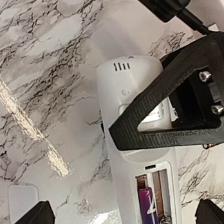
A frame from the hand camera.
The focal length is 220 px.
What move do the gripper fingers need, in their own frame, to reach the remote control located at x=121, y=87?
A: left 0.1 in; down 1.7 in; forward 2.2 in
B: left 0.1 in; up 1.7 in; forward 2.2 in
B
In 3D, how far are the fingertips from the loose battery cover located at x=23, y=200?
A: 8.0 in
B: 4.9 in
B
